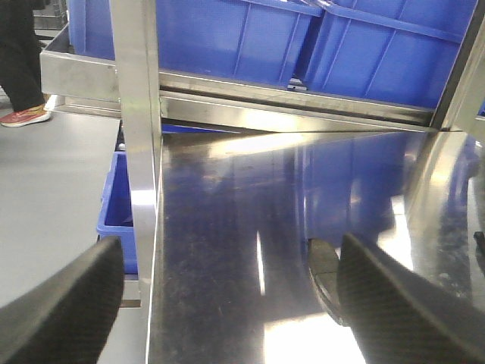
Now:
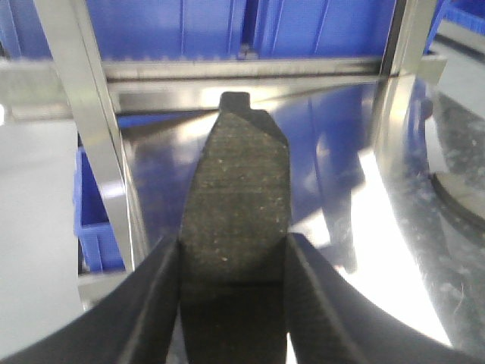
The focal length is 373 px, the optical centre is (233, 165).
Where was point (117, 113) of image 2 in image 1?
[162, 120]
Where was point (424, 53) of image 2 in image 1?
[479, 114]
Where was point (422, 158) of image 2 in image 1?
[461, 217]
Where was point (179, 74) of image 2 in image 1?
[228, 93]
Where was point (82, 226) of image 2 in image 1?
[106, 225]
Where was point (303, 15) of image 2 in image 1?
[359, 56]
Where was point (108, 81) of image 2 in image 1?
[161, 89]
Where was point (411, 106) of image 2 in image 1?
[457, 163]
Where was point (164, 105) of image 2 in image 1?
[208, 120]
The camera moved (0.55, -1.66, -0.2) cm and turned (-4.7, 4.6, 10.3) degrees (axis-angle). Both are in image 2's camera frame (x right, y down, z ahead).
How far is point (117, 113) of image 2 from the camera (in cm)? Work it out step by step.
Match in image 1: (162, 120)
Lens distortion: small
Without the rotation = (162, 120) rotated by (4.7, -4.6, -10.3) degrees = (120, 104)
Shift in y = 104 - 113 = -9 px, too small to triangulate
Depth ≈ 64.8 cm
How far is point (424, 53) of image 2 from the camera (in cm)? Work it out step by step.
Match in image 1: (479, 114)
Lens distortion: small
Without the rotation = (479, 114) rotated by (4.7, -4.6, -10.3) degrees = (427, 46)
Shift in y = 46 - 53 = -7 px, too small to triangulate
Depth ≈ 88.0 cm
